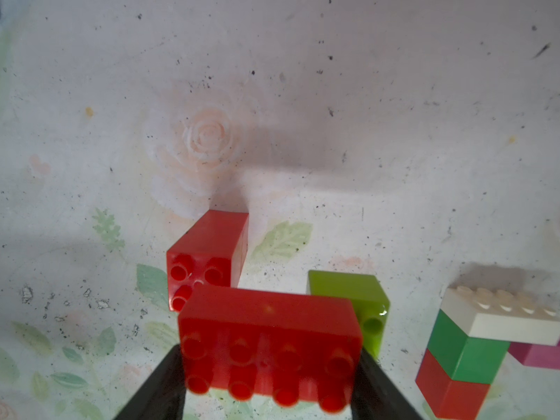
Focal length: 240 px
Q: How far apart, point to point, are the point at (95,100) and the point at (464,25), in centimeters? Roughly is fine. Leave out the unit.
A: 25
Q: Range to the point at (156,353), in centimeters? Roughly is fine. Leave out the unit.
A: 22
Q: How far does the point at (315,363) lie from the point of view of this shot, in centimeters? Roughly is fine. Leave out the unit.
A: 8
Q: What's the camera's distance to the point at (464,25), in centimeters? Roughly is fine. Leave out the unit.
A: 16
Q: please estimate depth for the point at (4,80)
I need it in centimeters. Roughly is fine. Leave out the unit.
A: 16
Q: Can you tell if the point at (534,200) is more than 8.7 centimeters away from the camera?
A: yes
